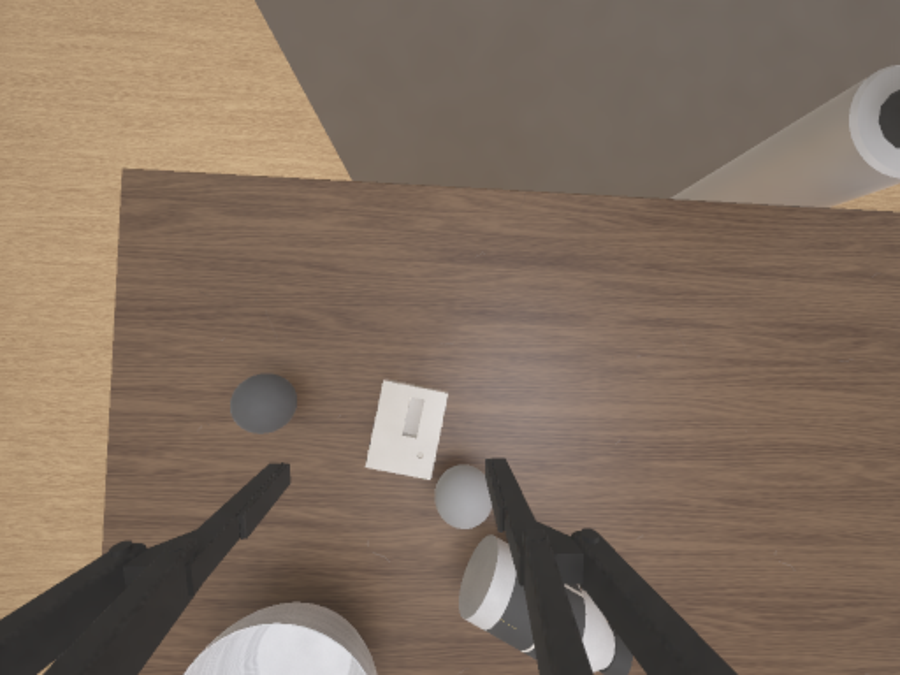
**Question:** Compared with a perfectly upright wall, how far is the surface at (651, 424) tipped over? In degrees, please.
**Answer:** 90

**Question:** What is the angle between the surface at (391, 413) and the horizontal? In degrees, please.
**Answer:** 0

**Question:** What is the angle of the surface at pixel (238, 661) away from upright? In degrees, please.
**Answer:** 46

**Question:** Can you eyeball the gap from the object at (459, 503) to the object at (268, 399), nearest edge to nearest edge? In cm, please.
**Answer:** 11.7

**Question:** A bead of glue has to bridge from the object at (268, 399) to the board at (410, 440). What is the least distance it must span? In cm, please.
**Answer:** 5.8

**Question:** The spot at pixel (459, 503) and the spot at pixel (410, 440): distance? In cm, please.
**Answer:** 5.8

